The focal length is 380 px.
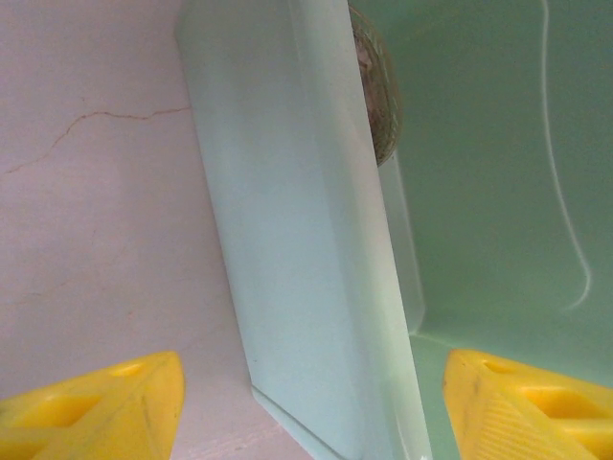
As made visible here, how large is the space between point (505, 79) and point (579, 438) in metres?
0.301

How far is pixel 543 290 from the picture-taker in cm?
29.3

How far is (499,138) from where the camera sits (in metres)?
0.303

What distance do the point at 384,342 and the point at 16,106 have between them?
243mm

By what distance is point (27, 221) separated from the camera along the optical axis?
0.710 ft

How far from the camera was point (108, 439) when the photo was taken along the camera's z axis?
62 mm

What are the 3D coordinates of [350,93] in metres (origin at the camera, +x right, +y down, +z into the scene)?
(0.012, -0.037, 0.103)

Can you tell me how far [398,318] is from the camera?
0.109 m

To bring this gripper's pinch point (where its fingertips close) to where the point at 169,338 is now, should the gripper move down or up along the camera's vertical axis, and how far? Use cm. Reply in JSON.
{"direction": "down", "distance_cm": 3.9}

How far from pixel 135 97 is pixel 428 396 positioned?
0.288 meters

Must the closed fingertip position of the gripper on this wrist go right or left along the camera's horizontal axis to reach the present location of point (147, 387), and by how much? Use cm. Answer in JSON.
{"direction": "left", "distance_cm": 3.4}

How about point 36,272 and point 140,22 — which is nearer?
point 36,272

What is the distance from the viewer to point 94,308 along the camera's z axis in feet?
0.761

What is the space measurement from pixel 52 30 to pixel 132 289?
0.168 meters

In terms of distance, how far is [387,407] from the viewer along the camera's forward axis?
0.104m

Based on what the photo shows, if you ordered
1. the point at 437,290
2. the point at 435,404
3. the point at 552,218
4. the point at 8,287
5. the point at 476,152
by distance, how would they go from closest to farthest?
the point at 8,287 → the point at 435,404 → the point at 552,218 → the point at 476,152 → the point at 437,290

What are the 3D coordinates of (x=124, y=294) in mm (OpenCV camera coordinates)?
(-118, 42, 241)

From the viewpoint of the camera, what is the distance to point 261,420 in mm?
287

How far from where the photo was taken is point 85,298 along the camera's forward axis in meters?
0.230

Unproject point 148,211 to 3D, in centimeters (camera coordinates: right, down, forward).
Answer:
(-10.6, -1.2, 25.3)

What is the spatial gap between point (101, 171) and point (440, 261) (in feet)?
0.963

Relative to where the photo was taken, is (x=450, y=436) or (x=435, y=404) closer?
(x=450, y=436)

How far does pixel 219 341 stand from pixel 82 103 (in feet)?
0.601

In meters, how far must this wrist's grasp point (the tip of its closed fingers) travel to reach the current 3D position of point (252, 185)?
0.110

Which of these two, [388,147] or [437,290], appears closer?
[388,147]

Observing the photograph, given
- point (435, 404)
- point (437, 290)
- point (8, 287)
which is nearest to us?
point (8, 287)

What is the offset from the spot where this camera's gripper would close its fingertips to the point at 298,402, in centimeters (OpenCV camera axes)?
(-0.6, 4.7, 8.4)
